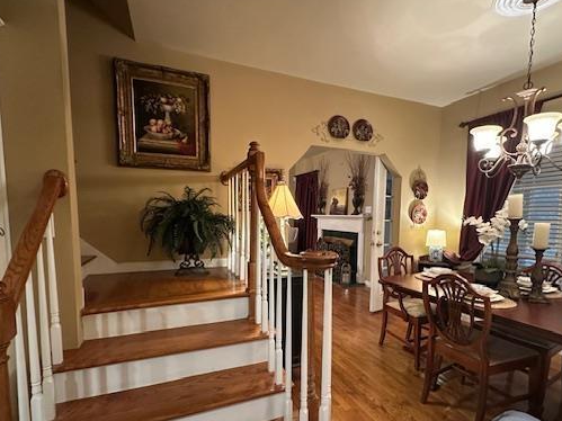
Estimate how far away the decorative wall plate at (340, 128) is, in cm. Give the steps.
Edge pixels: (338, 114), (338, 139)
True size ≈ 29.1 cm
Size in pixels = 139 - 114 = 25 px
Focal length ≈ 300 px
Distance from the camera = focal length · true size / size in pixels = 300 · 29.1 / 25 = 349.2 cm
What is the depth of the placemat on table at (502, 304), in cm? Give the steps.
Edge pixels: (491, 304), (517, 304)
True size ≈ 17.6 cm
Size in pixels = 517 - 491 = 26 px
Distance from the camera = focal length · true size / size in pixels = 300 · 17.6 / 26 = 203.1 cm
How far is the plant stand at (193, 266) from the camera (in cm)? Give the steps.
Edge pixels: (175, 271), (208, 271)
True size ≈ 29.3 cm
Size in pixels = 208 - 175 = 33 px
Distance from the camera = focal length · true size / size in pixels = 300 · 29.3 / 33 = 266.4 cm
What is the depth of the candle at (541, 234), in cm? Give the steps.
Edge pixels: (542, 222), (539, 250)
True size ≈ 19.6 cm
Size in pixels = √((542 - 539)² + (250 - 222)²) = 28 px
Distance from the camera = focal length · true size / size in pixels = 300 · 19.6 / 28 = 210.0 cm
